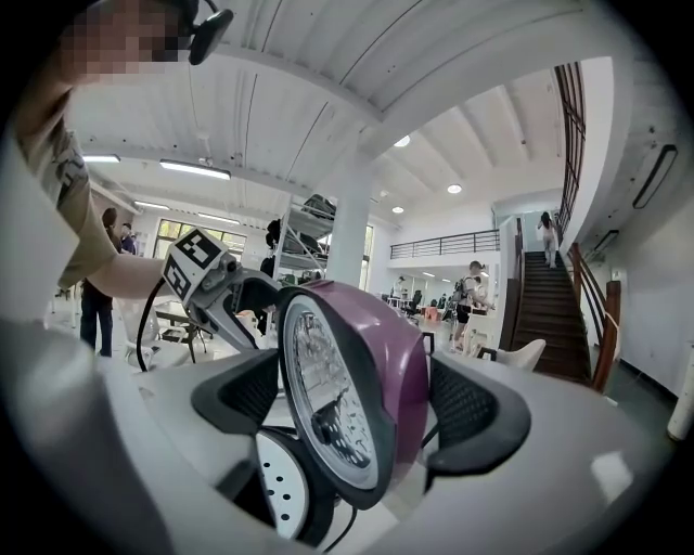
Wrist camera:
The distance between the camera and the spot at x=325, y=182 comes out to 234 cm.
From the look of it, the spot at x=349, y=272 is 138 cm from the camera.
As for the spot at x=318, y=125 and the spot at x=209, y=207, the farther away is the spot at x=209, y=207.
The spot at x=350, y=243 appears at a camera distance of 138 cm.
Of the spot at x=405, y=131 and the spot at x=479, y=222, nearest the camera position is the spot at x=405, y=131.
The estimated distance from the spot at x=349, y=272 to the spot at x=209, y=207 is 447 cm.
